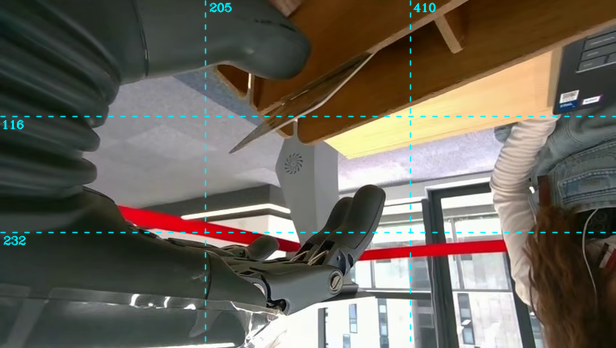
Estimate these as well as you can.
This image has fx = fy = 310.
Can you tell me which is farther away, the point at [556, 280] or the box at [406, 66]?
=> The point at [556, 280].
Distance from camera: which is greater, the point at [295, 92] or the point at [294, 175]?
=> The point at [294, 175].
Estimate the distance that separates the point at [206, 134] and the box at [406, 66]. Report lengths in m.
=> Approximately 2.27 m.
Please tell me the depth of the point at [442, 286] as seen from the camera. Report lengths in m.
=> Approximately 2.98 m.
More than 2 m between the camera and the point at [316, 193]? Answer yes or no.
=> No.
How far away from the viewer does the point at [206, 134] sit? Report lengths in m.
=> Approximately 2.26 m.
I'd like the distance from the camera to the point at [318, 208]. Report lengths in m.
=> Approximately 1.19 m.
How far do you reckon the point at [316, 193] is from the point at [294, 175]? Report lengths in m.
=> Approximately 0.13 m.
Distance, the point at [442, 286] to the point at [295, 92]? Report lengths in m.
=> Approximately 3.29 m.
